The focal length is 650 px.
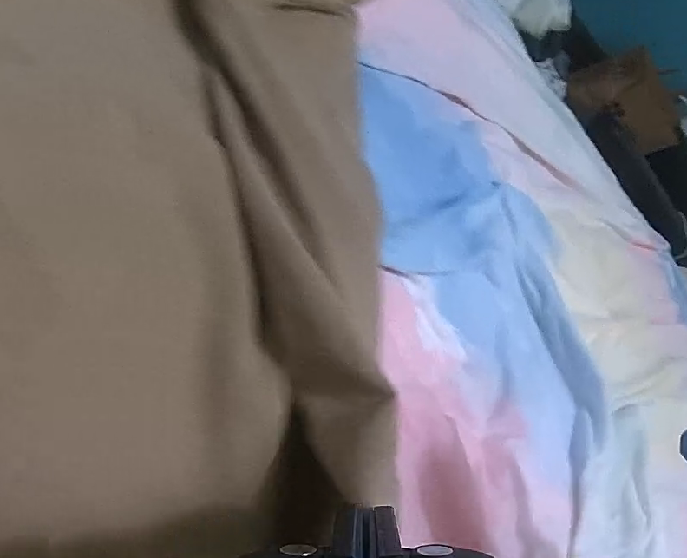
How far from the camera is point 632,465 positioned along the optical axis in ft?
1.48

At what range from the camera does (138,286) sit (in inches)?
7.96

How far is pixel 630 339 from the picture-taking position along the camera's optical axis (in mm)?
590

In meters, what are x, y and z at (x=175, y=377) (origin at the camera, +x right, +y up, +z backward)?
(-0.053, -0.030, -0.199)

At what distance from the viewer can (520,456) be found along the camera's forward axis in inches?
13.62

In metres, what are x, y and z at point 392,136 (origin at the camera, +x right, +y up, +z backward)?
(0.029, 0.087, -0.392)

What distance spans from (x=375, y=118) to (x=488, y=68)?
219mm

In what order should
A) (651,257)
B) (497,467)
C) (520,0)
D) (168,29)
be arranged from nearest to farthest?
1. (168,29)
2. (497,467)
3. (651,257)
4. (520,0)

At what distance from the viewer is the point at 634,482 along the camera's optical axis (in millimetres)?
441

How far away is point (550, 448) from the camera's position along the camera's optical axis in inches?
14.60

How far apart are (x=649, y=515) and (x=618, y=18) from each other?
1.77 meters

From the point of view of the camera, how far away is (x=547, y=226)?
52.5 cm

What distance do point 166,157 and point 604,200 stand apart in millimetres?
588

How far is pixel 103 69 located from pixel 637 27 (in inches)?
78.22

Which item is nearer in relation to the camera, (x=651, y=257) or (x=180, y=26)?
(x=180, y=26)

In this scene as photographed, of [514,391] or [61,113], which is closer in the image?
[61,113]

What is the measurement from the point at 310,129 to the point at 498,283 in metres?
0.18

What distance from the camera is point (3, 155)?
7.18 inches

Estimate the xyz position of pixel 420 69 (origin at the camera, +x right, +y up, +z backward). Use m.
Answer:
(0.055, 0.157, -0.469)

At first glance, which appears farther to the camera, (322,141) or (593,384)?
(593,384)

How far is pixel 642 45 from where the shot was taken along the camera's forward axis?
1.83 meters

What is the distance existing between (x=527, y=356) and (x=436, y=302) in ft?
0.32

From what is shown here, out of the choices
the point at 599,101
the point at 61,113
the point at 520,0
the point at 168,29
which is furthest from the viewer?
the point at 599,101
